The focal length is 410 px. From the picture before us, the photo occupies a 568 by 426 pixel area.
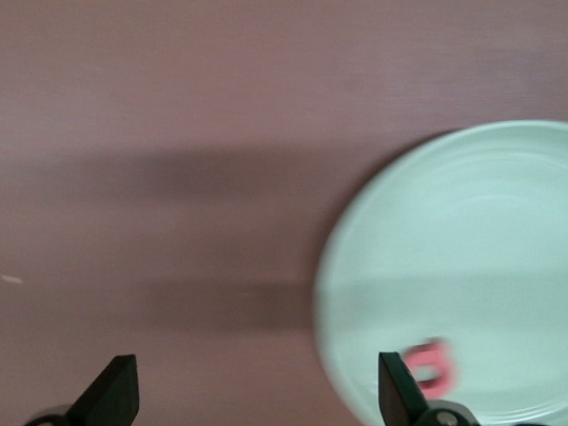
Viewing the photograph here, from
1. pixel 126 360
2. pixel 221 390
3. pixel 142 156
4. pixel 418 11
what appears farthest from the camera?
pixel 221 390

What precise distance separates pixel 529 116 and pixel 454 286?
0.102 m

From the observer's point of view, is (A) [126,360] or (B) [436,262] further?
(B) [436,262]

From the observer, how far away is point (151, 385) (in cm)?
27.2

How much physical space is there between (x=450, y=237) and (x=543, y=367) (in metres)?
0.097

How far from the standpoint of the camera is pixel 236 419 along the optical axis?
27.0 cm

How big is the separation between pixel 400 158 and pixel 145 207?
6.06 inches

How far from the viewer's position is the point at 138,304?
26.2cm

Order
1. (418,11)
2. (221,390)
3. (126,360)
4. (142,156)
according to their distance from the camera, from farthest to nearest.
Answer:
1. (221,390)
2. (142,156)
3. (418,11)
4. (126,360)

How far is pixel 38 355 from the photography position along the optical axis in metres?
0.276

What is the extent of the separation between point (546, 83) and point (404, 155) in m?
0.083

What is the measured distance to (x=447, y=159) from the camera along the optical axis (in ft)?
0.712

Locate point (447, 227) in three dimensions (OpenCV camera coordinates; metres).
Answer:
(0.092, 0.008, 0.230)

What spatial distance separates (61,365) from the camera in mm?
275

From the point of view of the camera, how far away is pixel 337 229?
0.786ft

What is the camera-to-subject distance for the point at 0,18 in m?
0.237

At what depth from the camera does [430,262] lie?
0.234 m

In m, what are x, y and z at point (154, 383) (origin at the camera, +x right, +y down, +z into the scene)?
(-0.086, 0.114, 0.271)

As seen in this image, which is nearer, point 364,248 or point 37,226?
point 364,248

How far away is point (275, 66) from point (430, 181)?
107 millimetres

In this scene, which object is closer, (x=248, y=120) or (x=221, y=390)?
(x=248, y=120)

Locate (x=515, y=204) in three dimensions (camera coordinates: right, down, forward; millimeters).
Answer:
(128, -5, 224)

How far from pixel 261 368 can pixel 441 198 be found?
15.2 centimetres
